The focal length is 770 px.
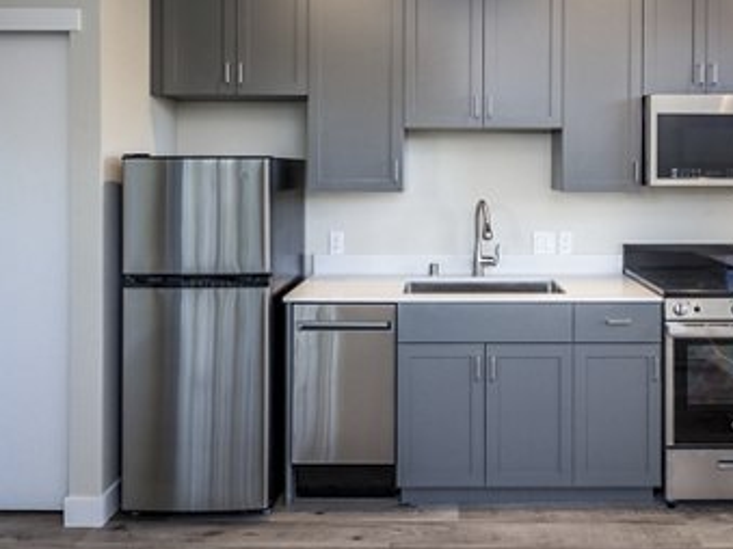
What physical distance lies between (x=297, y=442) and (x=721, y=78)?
246cm

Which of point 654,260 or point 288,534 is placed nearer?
point 288,534

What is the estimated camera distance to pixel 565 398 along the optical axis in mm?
3142

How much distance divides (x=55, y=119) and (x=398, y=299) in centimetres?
154

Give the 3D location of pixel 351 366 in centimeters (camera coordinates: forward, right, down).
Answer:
(323, -5, 38)

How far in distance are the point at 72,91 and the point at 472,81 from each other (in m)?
1.66

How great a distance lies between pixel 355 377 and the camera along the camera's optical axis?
3.23 m

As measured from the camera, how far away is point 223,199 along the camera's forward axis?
308 cm

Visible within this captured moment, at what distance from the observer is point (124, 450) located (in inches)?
129

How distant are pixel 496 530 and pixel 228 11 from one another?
2.51 metres

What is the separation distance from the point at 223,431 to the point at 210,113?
5.18 ft

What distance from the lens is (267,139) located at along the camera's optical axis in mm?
3850

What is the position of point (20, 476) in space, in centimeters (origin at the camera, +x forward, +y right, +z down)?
(335, -138, 81)

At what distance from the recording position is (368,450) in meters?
3.25

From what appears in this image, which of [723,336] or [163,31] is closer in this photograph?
[723,336]

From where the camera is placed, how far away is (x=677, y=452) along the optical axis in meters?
3.08

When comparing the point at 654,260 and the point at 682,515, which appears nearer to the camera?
the point at 682,515

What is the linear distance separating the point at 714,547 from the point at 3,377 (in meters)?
2.85

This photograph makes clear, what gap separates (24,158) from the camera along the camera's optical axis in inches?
126

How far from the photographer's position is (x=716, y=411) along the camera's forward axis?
3.05 m

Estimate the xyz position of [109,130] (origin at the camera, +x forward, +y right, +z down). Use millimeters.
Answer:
(3195, -1023, -584)
